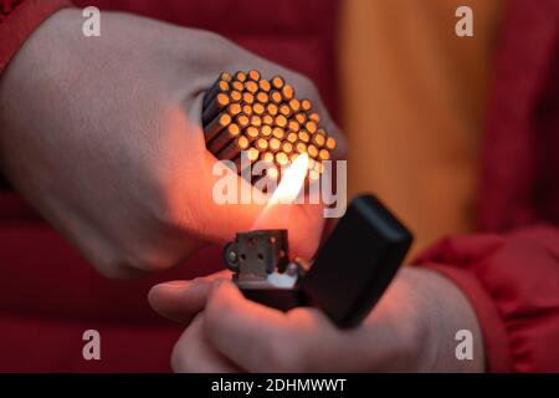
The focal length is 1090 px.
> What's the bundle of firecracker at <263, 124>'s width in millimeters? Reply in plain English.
About 60 millimetres across.
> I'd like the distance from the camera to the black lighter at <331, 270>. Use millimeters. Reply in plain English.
The camera is 417 millimetres from the black lighter at <331, 270>.
